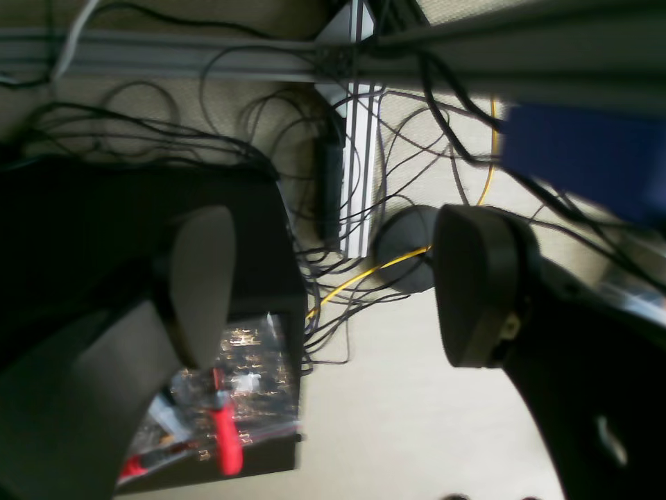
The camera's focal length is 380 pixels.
Query: Say the depth of the spot at column 659, row 348. (in centimetres) Tell me briefly.
Result: Somewhere near 5.3 centimeters.
Query: Say the depth of the spot at column 507, row 251. (in centimetres) Tell me briefly.
Result: Somewhere near 7.6 centimeters.
Query: Say the depth of the spot at column 110, row 407. (in centimetres) Tell me briefly.
Result: Somewhere near 6.9 centimeters.
Query: Say the depth of the spot at column 130, row 338. (in centimetres) Tell me briefly.
Result: Somewhere near 7.3 centimeters.
Query: Say the depth of the spot at column 257, row 116. (in centimetres) Tell me briefly.
Result: Somewhere near 33.3 centimeters.
